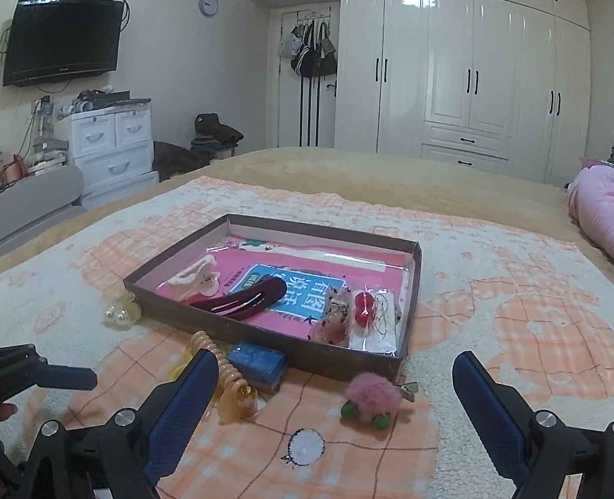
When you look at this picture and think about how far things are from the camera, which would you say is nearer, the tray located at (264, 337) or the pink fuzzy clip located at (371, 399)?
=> the pink fuzzy clip
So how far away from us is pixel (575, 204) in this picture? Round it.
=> 27 inches
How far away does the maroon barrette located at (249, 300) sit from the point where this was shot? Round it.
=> 12 inches
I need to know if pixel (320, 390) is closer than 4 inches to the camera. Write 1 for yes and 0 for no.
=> 0
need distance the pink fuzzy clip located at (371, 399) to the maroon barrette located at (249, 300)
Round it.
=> 7 inches
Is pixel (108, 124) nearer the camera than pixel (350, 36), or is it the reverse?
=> pixel (108, 124)
